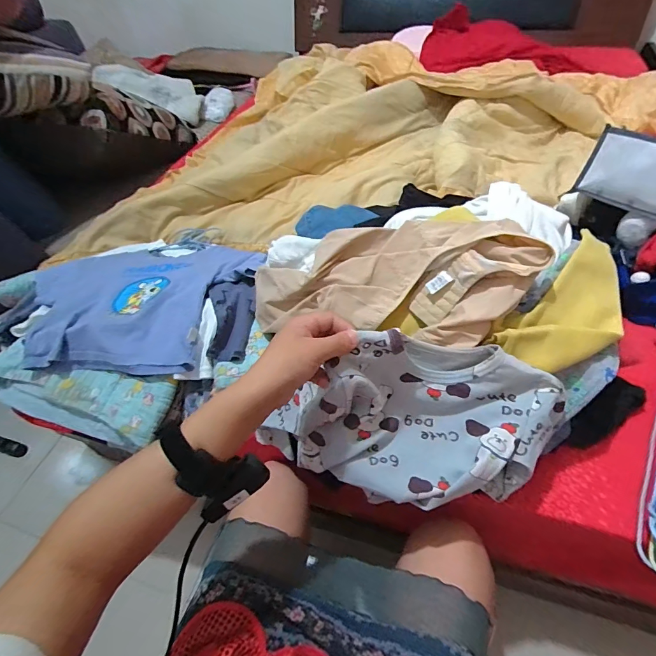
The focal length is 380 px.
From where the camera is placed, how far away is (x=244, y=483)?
37.3 cm

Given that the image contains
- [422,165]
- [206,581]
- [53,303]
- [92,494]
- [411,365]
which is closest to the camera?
[92,494]

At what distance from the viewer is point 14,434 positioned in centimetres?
142.8

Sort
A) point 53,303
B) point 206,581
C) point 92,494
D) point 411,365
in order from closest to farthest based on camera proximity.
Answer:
1. point 92,494
2. point 411,365
3. point 206,581
4. point 53,303

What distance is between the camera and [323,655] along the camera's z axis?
0.486 m

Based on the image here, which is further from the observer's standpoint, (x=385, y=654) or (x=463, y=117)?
(x=463, y=117)

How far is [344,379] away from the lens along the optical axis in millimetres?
399

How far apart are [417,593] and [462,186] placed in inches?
31.85

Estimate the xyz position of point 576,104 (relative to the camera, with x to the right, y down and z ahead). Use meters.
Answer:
(0.706, -0.635, 1.092)

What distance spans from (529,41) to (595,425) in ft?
5.341

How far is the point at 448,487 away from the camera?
449 millimetres

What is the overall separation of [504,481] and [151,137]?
1493mm

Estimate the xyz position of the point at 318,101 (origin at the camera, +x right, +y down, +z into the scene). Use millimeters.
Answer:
(-32, -742, 1262)

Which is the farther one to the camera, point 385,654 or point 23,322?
point 23,322

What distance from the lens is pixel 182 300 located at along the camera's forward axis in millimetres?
633

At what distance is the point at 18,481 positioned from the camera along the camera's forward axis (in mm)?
1135

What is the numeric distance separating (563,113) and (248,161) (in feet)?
2.993

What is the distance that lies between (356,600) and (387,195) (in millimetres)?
873

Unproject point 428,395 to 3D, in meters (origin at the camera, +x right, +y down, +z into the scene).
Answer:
(0.120, 0.081, 0.462)

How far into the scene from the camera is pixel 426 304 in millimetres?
500

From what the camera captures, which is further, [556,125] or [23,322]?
[556,125]

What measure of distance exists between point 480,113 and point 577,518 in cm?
107.2

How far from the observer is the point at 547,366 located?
0.459 m
